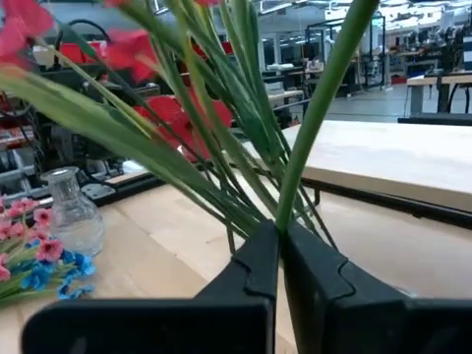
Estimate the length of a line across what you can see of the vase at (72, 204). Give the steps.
True span ≈ 12.7 cm
Edge pixels: (66, 167), (81, 253)
Span in the image = sqrt((81 - 66)^2 + (253 - 167)^2) = 87 px
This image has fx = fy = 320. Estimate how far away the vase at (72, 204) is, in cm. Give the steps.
Distance from the camera = focal length * true span / span in the image = 320 * 12.7 / 87 = 46.7 cm
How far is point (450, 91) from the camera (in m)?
2.488
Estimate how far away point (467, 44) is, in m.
2.116
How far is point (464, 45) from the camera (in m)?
2.126
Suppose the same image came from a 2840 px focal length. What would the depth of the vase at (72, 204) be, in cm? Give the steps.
Distance from the camera = focal length * true span / span in the image = 2840 * 12.7 / 87 = 414.6 cm
